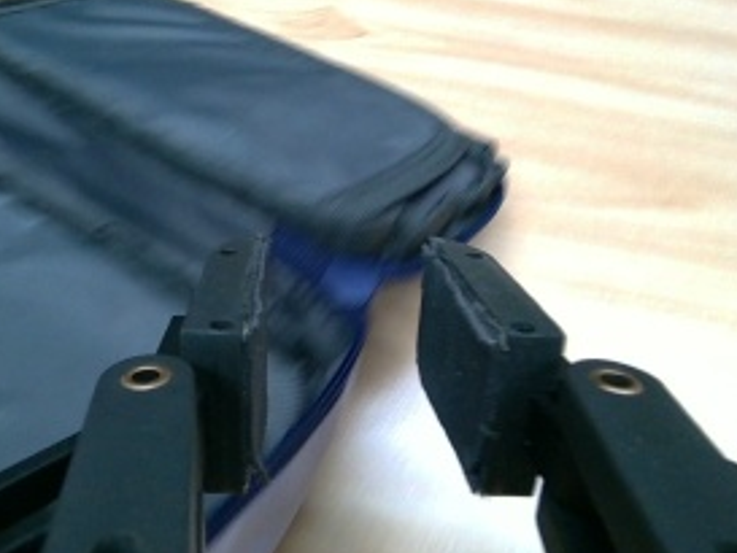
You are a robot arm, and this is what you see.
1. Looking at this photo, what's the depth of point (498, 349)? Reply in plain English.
In this image, the depth of point (498, 349) is roughly 7.5 cm.
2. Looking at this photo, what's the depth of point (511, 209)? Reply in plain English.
In this image, the depth of point (511, 209) is roughly 20.5 cm.
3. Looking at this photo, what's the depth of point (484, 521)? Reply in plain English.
In this image, the depth of point (484, 521) is roughly 14.8 cm.
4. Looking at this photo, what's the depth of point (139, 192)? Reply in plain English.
In this image, the depth of point (139, 192) is roughly 18.3 cm.
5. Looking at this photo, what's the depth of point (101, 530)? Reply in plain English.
In this image, the depth of point (101, 530) is roughly 4.7 cm.
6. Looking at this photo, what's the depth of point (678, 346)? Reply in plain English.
In this image, the depth of point (678, 346) is roughly 17.8 cm.
